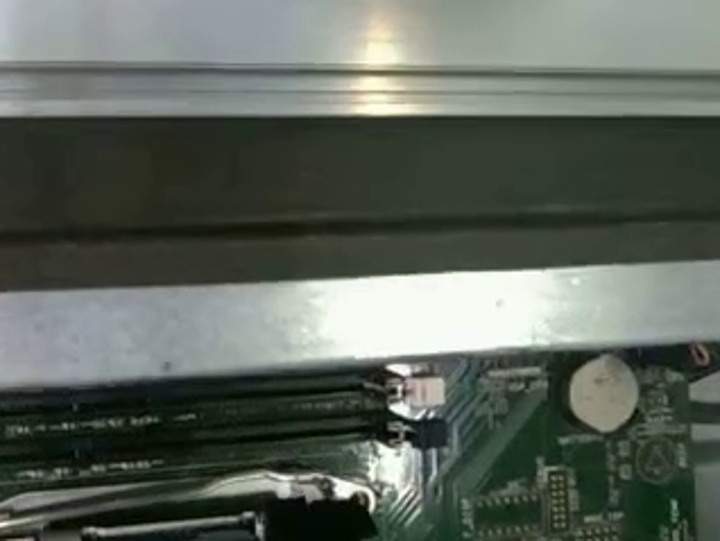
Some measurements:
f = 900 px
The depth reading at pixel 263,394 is 8.3 in.
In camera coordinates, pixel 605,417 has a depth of 9.5 in.
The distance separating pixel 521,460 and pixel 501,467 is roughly 0.2 in.
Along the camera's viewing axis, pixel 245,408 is 8.5 in out.
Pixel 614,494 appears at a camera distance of 9.9 in.
